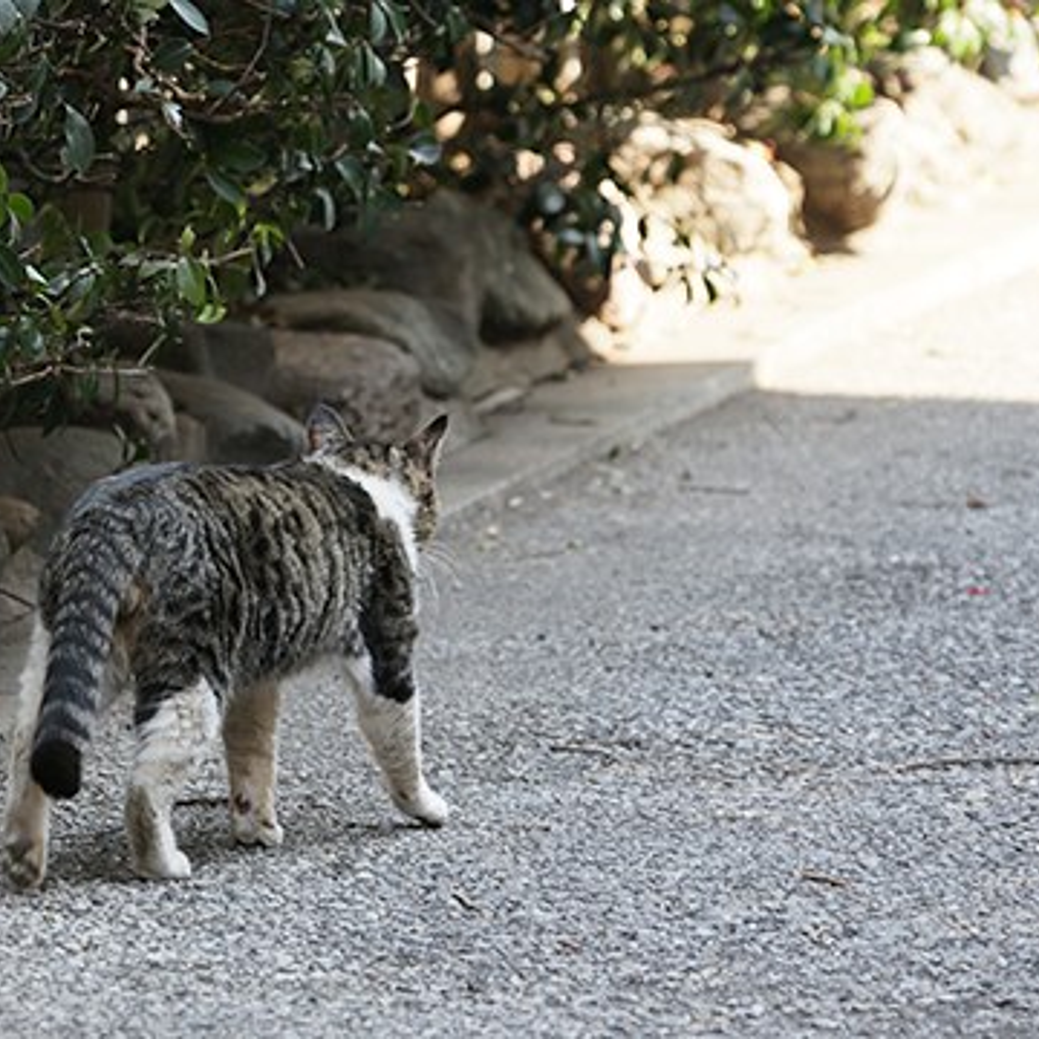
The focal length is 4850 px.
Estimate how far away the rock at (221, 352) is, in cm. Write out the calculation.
Opposite edges: (180, 339), (273, 363)
Physical span ≈ 34.4 cm
Span in pixels = √((273 − 180)² + (363 − 339)²) = 96 px
Distance = focal length × physical span ÷ span in pixels = 4850 × 34.4 ÷ 96 = 1737.9 cm
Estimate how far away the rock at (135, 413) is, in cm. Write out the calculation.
Opposite edges: (94, 373), (174, 451)
Physical span ≈ 34.6 cm
Span in pixels = √((174 − 94)² + (451 − 373)²) = 112 px
Distance = focal length × physical span ÷ span in pixels = 4850 × 34.6 ÷ 112 = 1498.3 cm
